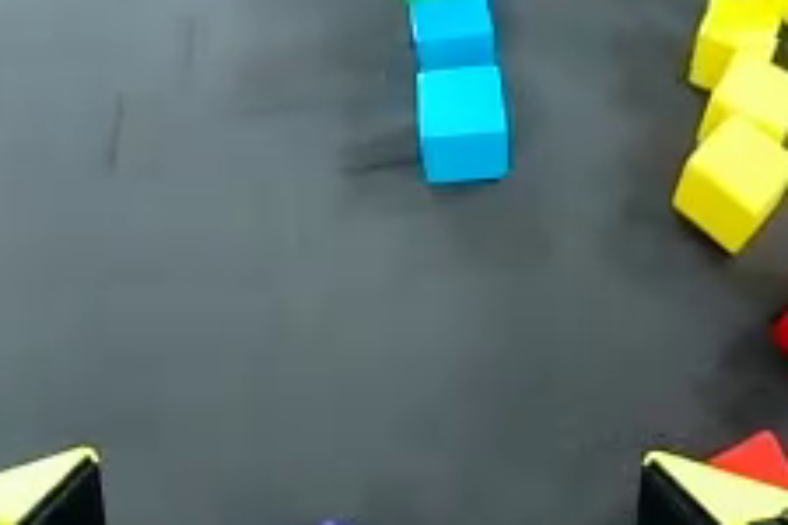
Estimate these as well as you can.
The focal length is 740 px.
Input: How wide is the blue cube located at [460, 99] from the gripper's point of view?
Output: about 1.2 in
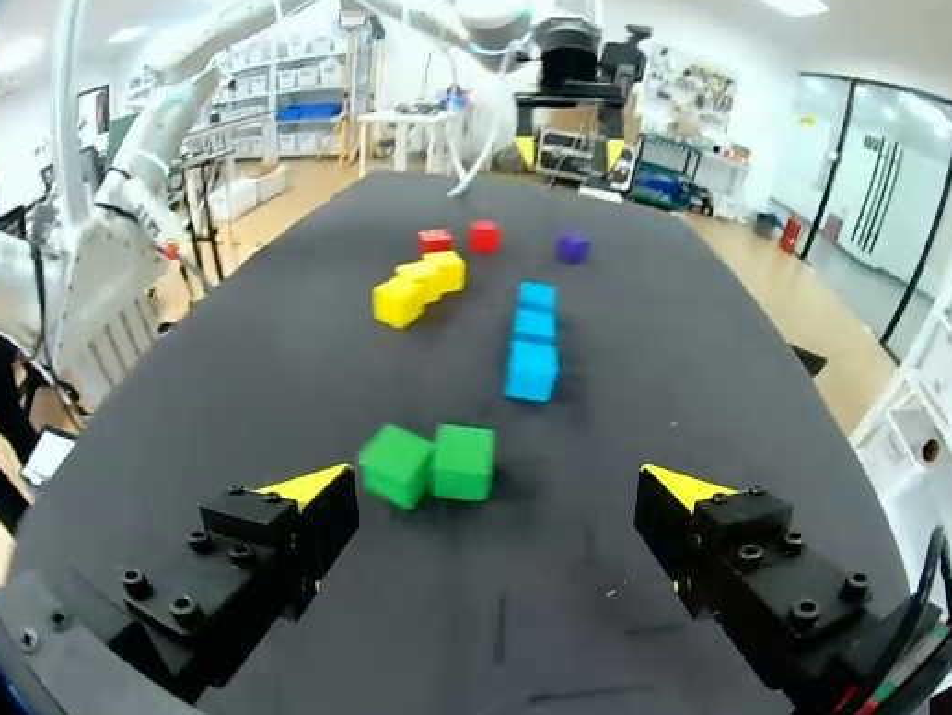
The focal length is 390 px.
Input: How wide is the green cube located at [464, 450] from the gripper's point of view?
Output: about 1.2 in
